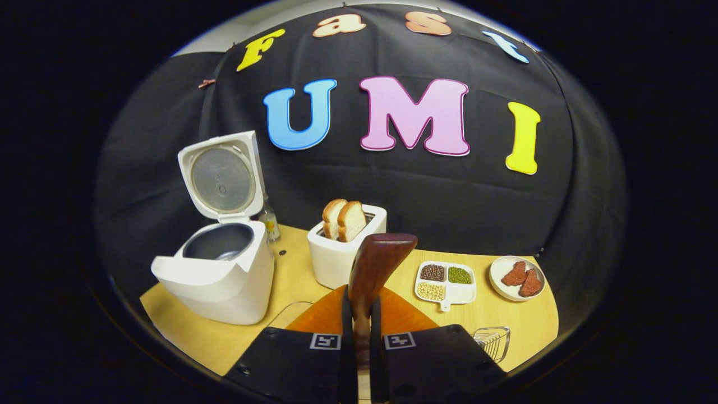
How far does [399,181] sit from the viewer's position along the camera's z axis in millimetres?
580

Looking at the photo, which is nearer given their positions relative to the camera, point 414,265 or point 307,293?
point 307,293

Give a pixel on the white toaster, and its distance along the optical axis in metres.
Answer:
(342, 252), 0.324 metres

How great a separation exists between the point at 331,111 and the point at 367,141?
181 millimetres

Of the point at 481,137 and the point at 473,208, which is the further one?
the point at 473,208

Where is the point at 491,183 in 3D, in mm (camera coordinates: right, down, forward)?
(453, -88, 488)

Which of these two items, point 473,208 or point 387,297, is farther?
point 473,208

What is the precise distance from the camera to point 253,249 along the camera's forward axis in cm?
30.5

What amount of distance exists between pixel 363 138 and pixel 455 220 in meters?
0.46

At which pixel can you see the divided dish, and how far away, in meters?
(446, 283), 0.371 meters

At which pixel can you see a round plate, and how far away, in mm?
[500, 272], 359 mm

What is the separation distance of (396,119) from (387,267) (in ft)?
1.79

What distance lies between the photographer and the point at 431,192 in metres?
0.56

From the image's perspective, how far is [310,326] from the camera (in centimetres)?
7.4

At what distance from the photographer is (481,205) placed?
528 millimetres

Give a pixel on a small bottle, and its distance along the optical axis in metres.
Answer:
(270, 224), 0.563 metres

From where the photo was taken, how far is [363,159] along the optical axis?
0.58 meters

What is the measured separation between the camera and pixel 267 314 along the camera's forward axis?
0.29m

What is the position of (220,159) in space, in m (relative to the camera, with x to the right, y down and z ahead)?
(-0.332, -0.126, 0.322)

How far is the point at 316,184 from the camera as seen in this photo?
0.67 metres

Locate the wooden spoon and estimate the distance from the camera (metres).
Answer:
[373,270], 0.091 metres

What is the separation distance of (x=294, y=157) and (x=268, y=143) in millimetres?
152
